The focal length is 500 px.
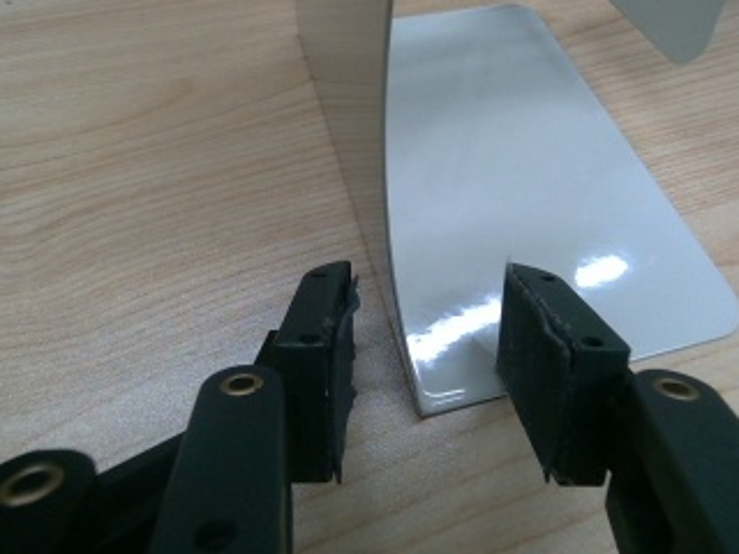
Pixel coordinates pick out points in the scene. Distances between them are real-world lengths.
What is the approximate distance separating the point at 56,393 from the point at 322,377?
0.225ft

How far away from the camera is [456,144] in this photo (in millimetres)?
146

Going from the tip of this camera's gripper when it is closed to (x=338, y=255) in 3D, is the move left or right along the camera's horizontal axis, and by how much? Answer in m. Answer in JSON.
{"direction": "left", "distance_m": 0.020}

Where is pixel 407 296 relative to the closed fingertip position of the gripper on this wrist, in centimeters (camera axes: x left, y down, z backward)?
(0.3, -0.3, -0.6)

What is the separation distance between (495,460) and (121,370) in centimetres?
8.1

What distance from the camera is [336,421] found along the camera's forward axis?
75mm

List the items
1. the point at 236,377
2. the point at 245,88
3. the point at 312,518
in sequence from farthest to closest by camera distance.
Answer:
the point at 245,88
the point at 312,518
the point at 236,377

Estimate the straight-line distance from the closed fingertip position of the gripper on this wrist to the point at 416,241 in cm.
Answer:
2.2

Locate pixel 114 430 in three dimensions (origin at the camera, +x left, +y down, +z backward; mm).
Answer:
(51, 31, -101)

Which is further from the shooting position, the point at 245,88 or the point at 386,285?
the point at 245,88

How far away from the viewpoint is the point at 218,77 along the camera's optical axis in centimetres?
15.9

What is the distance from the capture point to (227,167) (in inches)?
5.47

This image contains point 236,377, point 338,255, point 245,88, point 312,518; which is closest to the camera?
point 236,377

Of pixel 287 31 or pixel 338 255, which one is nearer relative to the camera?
pixel 338 255

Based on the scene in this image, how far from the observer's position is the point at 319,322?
0.246ft

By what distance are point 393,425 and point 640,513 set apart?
0.166 feet

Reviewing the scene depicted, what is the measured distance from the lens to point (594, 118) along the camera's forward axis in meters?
0.154

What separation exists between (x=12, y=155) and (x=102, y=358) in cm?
7.2

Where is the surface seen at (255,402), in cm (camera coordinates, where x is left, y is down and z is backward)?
(1.4, 1.6, -6.4)

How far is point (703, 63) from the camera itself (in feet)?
0.565

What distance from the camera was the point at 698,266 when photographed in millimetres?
127

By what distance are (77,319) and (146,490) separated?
6.7 cm

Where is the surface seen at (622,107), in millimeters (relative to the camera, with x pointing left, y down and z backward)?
(-81, -54, -158)

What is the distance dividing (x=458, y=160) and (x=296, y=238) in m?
0.052

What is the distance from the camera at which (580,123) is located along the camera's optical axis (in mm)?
153

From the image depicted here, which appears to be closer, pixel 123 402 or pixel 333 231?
pixel 123 402

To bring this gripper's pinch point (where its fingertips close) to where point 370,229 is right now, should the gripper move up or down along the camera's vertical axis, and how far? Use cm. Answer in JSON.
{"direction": "up", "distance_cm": 1.9}
